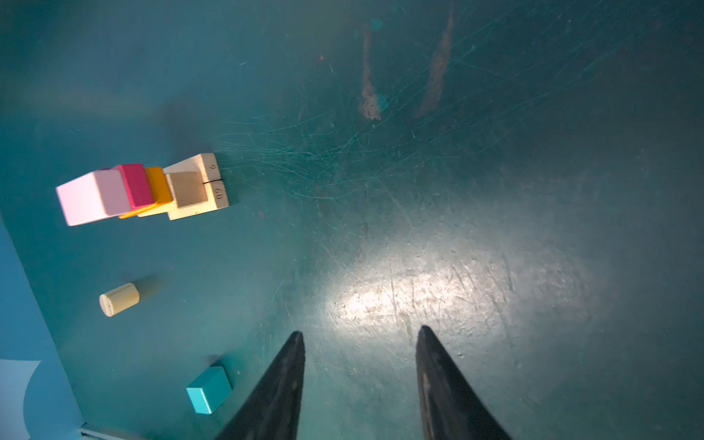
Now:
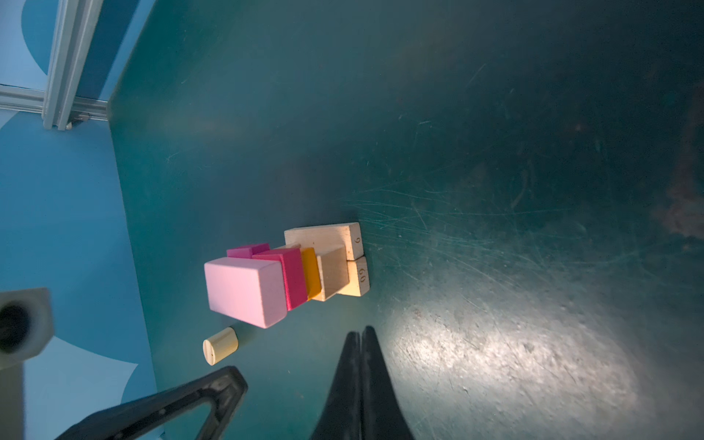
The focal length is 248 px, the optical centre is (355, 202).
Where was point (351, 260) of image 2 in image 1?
[206, 182]
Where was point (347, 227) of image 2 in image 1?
[199, 155]
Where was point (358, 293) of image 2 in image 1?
[215, 207]
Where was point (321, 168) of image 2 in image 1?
[179, 112]
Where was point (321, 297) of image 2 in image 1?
[173, 206]
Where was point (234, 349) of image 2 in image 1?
[136, 301]
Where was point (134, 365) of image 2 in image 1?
[36, 363]
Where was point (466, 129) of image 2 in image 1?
[267, 66]
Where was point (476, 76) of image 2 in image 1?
[267, 25]
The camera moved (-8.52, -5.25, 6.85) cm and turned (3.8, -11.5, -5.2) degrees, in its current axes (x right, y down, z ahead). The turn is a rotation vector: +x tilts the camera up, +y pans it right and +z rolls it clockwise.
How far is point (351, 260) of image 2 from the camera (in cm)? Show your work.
Same point in image 1: (206, 182)
Lens distortion: small
Corrected for the turn = (206, 182) rotated by (-3.8, 11.5, 5.2) degrees = (269, 190)
Parallax in x = 269 − 351 = -82 px
Pixels from centre = 269 − 355 = -86 px
Depth = (focal length × move right − pixels from centre × move ahead) / parallax = (248 × (-8.52) − (-86) × 6.85) / (-82) = (-2112.96 − (-589.1)) / (-82) = -1523.86 / (-82) = 18.6 cm
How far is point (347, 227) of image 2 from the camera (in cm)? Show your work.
Same point in image 1: (199, 155)
Lens distortion: small
Corrected for the turn = (199, 155) rotated by (-3.8, 11.5, 5.2) degrees = (266, 165)
Parallax in x = 266 − 347 = -81 px
Pixels from centre = 266 − 355 = -89 px
Depth = (focal length × move right − pixels from centre × move ahead) / parallax = (248 × (-8.52) − (-89) × 6.85) / (-81) = (-2112.96 − (-609.65)) / (-81) = -1503.31 / (-81) = 18.6 cm
